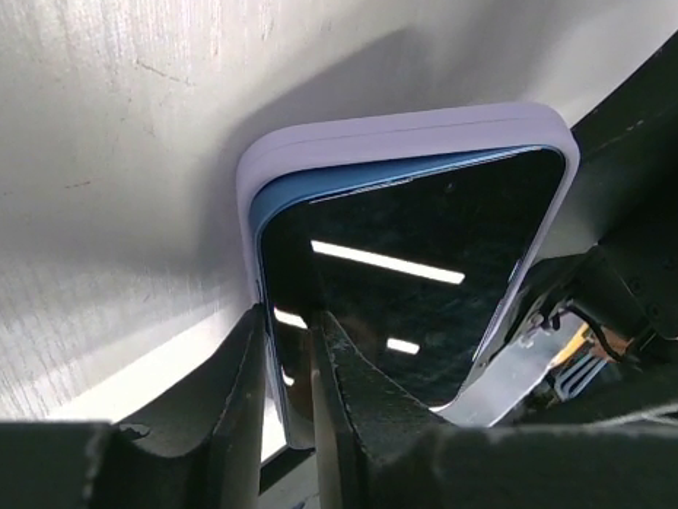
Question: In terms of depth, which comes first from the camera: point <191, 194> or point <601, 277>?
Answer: point <191, 194>

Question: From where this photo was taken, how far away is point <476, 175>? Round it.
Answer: 5 inches

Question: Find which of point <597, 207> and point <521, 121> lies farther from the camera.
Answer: point <597, 207>

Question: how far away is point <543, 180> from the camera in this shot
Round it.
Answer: 5 inches

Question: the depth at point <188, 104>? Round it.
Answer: 4 inches

